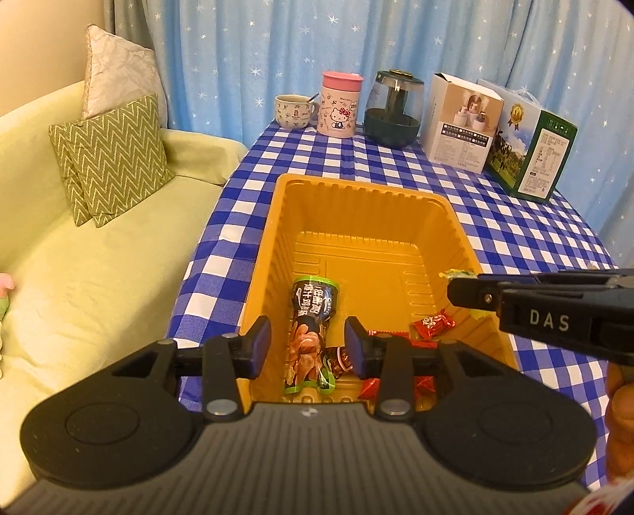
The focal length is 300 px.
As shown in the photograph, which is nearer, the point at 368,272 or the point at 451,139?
the point at 368,272

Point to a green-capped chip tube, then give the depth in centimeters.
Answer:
(311, 325), 24.8 centimeters

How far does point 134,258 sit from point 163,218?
183 millimetres

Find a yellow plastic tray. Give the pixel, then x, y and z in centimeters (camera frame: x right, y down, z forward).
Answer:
[357,190], at (5.7, -7.1, 34.3)

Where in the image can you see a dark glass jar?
(392,109)

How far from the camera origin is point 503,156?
0.528m

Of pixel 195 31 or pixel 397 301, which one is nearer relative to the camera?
pixel 397 301

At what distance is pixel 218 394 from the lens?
0.064 metres

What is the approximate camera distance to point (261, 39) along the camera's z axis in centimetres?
78.7

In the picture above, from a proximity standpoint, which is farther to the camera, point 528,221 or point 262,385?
point 528,221

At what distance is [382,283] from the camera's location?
1.057ft

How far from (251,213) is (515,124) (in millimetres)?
562

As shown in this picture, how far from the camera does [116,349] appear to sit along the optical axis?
0.586 metres

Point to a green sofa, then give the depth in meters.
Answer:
(99,277), 0.689 meters

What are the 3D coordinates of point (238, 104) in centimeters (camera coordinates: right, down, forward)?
(-27.2, -56.1, 101.7)

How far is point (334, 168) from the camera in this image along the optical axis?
1.637 feet

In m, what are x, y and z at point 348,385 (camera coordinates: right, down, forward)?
(0.033, 0.115, 0.233)

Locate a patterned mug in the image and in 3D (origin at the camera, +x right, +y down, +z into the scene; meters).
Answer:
(293, 111), at (-0.034, -0.304, 0.597)

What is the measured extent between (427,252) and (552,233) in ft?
1.122

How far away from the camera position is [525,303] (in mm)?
103

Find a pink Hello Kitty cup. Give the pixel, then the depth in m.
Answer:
(340, 105), 0.576 m

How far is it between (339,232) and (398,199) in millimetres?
85

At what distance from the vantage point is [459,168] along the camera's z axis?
1.899ft
